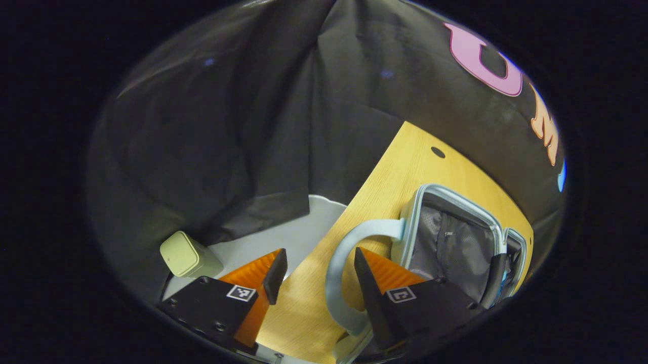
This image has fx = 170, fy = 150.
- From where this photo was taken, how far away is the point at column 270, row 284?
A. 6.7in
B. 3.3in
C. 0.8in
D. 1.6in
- B. 3.3in
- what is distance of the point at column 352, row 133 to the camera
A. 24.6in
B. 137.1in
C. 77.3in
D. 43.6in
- A. 24.6in
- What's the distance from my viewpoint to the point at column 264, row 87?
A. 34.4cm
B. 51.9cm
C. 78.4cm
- A. 34.4cm
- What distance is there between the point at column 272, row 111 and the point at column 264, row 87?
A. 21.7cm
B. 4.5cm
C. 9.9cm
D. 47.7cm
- C. 9.9cm
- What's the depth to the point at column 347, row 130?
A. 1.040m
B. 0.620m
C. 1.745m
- B. 0.620m
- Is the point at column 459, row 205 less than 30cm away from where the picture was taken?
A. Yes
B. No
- A. Yes
